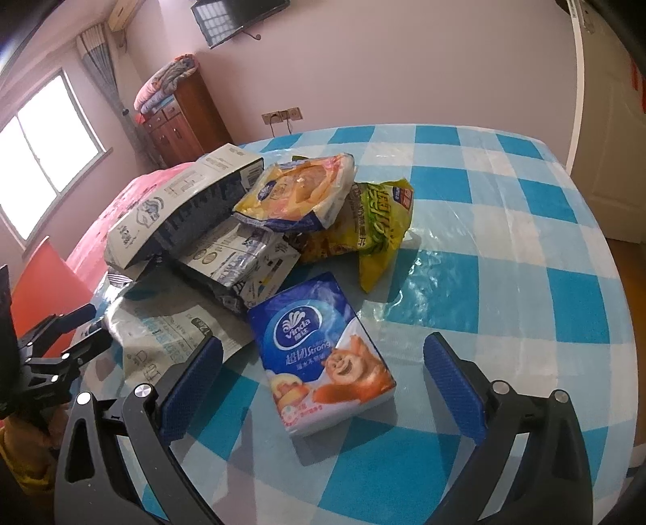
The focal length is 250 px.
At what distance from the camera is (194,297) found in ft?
0.55

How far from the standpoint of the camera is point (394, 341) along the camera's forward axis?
0.13 metres

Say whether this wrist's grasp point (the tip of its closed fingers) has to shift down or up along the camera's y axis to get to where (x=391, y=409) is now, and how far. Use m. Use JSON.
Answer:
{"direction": "down", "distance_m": 0.034}

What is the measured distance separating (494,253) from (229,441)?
20.7 centimetres

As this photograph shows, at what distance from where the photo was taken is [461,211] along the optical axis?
0.17m

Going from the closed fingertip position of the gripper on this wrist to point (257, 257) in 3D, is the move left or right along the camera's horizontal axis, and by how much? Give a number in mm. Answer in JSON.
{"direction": "left", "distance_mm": 40}

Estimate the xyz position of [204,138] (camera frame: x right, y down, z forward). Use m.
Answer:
(-0.981, -1.048, 1.648)

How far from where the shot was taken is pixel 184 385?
0.234 ft

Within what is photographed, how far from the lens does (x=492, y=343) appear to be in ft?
0.36

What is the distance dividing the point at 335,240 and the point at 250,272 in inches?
2.15

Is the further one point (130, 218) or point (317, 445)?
point (130, 218)

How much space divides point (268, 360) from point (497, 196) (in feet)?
0.71

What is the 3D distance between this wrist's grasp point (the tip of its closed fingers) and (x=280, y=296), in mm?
34

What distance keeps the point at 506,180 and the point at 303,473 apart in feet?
0.92

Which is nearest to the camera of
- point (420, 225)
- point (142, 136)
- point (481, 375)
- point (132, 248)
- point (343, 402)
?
point (481, 375)

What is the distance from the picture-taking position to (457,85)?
810mm

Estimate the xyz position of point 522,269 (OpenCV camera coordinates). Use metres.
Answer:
(0.133, 0.001, 0.129)

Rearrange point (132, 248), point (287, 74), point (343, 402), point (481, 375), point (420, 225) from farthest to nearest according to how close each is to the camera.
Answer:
1. point (287, 74)
2. point (420, 225)
3. point (132, 248)
4. point (343, 402)
5. point (481, 375)

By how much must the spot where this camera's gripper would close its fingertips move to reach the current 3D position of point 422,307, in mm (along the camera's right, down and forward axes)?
(56, -13, 7)

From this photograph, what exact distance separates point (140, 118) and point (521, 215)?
9.165 feet

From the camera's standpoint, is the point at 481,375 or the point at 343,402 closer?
the point at 481,375

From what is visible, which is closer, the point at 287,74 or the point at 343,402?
the point at 343,402

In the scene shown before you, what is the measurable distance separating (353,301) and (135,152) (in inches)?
119.29

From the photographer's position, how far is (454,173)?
0.20 metres

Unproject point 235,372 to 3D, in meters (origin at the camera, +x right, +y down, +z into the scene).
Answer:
(-0.057, 0.066, 0.140)

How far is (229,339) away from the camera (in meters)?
0.14

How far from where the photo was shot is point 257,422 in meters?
0.12
